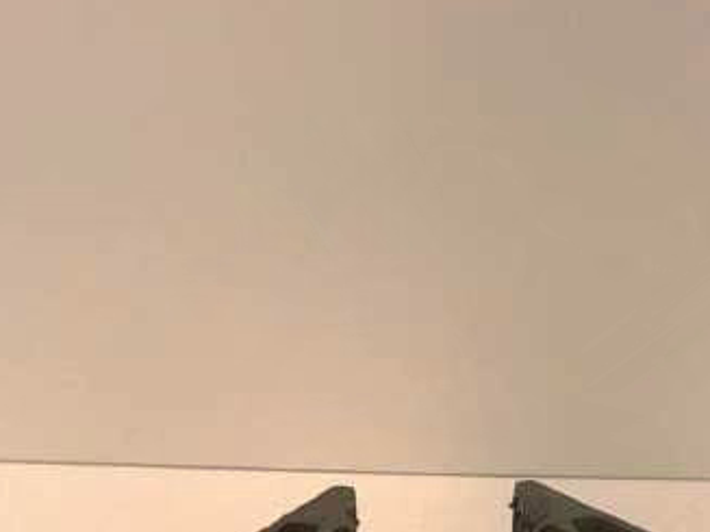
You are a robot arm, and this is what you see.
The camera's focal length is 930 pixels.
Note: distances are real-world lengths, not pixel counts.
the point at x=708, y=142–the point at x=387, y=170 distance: 18.5 cm
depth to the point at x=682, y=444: 61.6 cm
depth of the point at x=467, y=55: 52.4 cm
